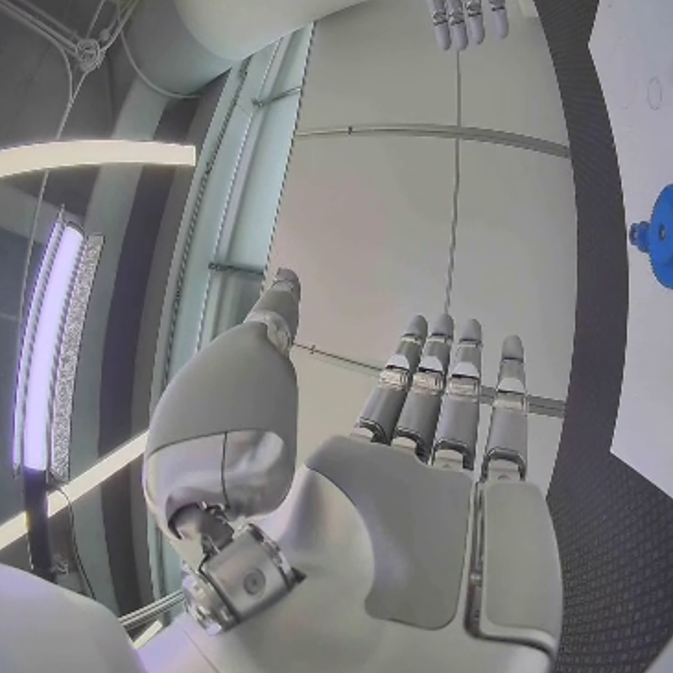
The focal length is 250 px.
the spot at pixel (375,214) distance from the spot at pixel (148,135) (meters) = 1.73
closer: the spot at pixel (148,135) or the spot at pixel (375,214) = spot at pixel (375,214)
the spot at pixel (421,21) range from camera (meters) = 0.92
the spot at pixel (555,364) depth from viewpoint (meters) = 0.71
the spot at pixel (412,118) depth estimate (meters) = 0.95
